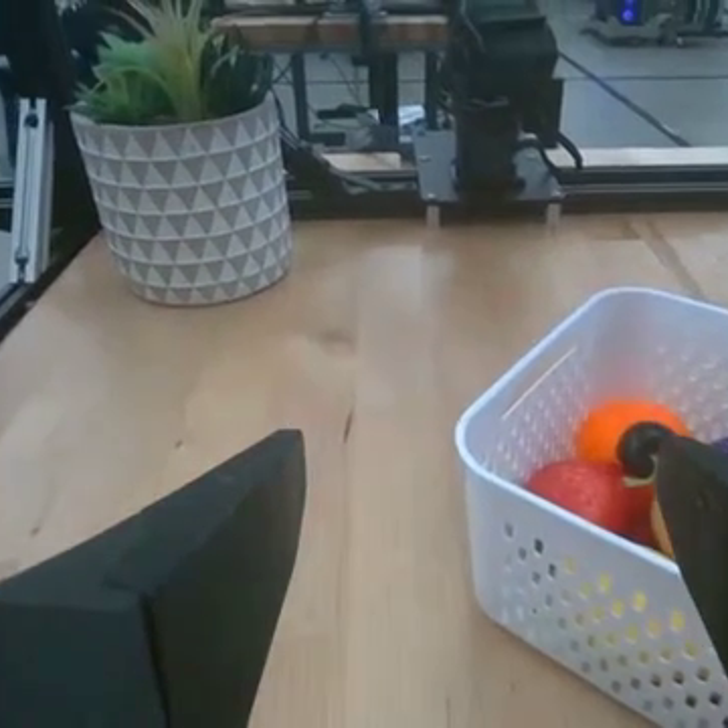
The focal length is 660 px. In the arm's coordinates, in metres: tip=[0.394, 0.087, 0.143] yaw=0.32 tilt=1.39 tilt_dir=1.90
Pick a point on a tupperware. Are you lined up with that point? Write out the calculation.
Tupperware: pixel (605, 591)
Where the gripper would land if lowered vertically: below the image
Gap right in the image ≈ 0.042 m
Gap up in the image ≈ 0.051 m
Image right, in the arm's axes = (cos(yaw), sin(yaw)) = (cos(0.32), sin(0.32)) = (0.949, 0.315)
Image up, in the arm's axes = (-sin(yaw), cos(yaw)) = (-0.315, 0.949)
Move = gap right × image right + gap up × image up = 0.042 × (0.949, 0.315) + 0.051 × (-0.315, 0.949) = (0.024, 0.062) m
Goal = tip + move = (0.394, 0.087) + (0.024, 0.062) = (0.418, 0.149) m
Length of the move = √(0.024² + 0.062²) = 0.066 m
Lined up (within 0.02 m)? 0.066 ≥ 0.02, so no
